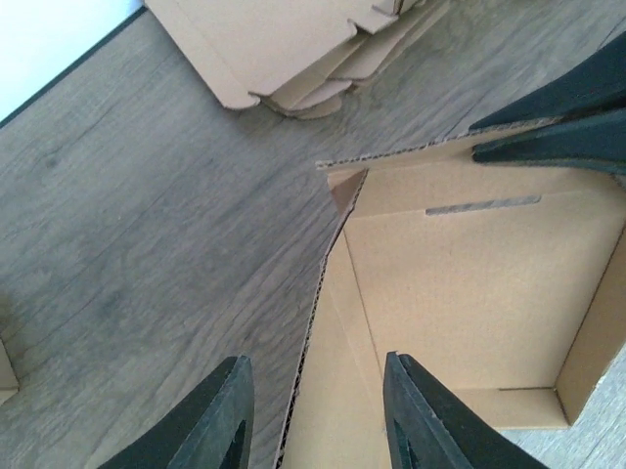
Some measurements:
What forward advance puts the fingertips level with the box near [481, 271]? 10.3 centimeters
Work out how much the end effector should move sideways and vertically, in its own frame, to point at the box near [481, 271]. 8.6 centimeters to the right, then 2.8 centimeters down
